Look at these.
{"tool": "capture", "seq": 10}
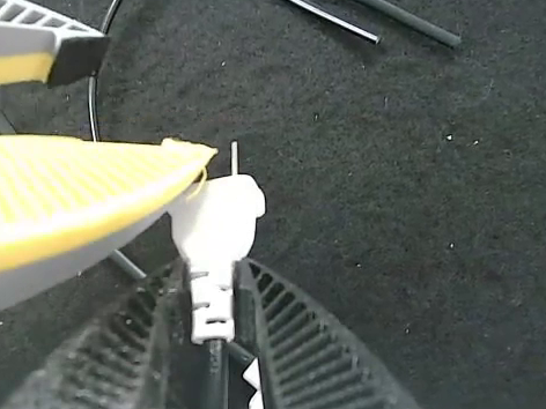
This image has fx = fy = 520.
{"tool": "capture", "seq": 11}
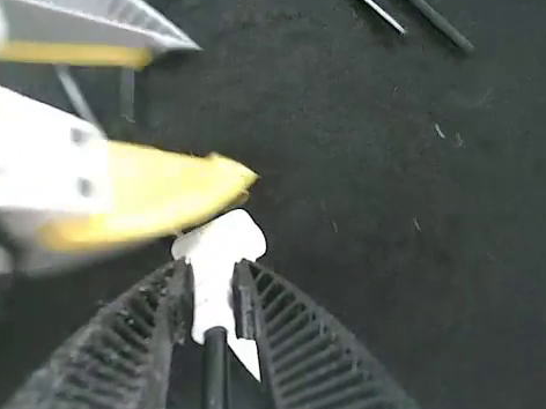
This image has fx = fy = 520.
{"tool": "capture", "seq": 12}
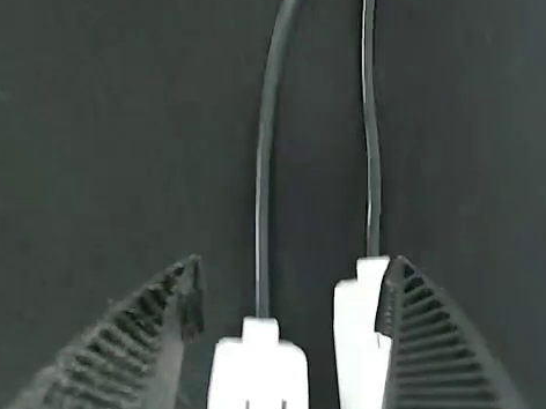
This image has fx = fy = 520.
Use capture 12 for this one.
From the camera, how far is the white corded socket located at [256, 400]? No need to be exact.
The estimated depth of the white corded socket located at [256, 400] from the camera is 16 cm.
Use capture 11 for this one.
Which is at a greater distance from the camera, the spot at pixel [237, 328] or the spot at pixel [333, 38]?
Between the spot at pixel [237, 328] and the spot at pixel [333, 38], the one lying at greater depth is the spot at pixel [333, 38].
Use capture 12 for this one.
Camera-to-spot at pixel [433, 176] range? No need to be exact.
The depth of the spot at pixel [433, 176] is 21 cm.
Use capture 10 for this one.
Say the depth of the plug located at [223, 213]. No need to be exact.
The camera is separated from the plug located at [223, 213] by 13 cm.
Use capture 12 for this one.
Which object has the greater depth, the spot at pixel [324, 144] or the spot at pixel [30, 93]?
In terms of distance to the camera, between the spot at pixel [324, 144] and the spot at pixel [30, 93] the larger belongs to the spot at pixel [324, 144].
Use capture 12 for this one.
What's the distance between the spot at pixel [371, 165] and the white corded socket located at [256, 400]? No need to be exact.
The estimated distance from the white corded socket located at [256, 400] to the spot at pixel [371, 165] is 10 cm.
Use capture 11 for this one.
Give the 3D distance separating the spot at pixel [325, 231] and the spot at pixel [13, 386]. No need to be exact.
The segment joining the spot at pixel [325, 231] and the spot at pixel [13, 386] has a length of 14 cm.
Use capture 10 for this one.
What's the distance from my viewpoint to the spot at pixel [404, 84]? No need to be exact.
The spot at pixel [404, 84] sits 22 cm from the camera.
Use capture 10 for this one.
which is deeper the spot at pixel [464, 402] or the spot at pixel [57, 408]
Given the spot at pixel [464, 402] and the spot at pixel [57, 408], the farther one from the lens is the spot at pixel [464, 402].
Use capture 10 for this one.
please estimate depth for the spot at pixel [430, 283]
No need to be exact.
Looking through the camera, the spot at pixel [430, 283] is about 20 cm away.
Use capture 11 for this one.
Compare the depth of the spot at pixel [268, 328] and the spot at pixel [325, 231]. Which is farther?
In terms of distance to the camera, between the spot at pixel [268, 328] and the spot at pixel [325, 231] the larger belongs to the spot at pixel [325, 231].
